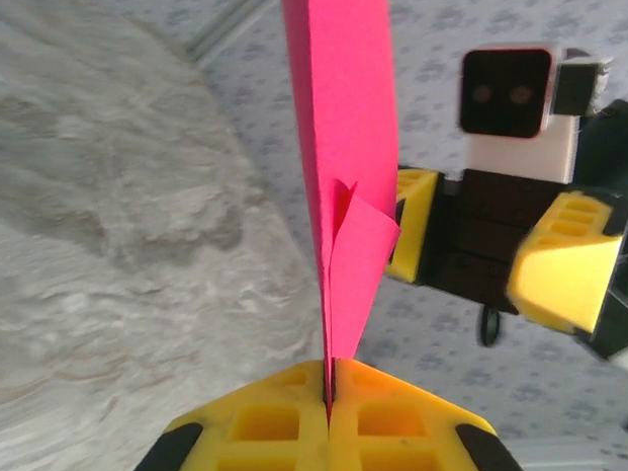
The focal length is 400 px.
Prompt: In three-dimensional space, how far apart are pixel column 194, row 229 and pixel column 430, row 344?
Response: The distance is about 48.5cm.

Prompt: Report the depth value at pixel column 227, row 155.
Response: Around 69.3cm.

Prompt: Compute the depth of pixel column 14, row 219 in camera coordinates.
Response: Maybe 33.1cm.

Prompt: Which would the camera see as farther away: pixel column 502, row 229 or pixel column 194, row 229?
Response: I'd go with pixel column 194, row 229.

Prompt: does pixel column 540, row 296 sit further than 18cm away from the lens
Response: no

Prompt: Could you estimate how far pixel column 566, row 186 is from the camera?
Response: 18.0cm, roughly.

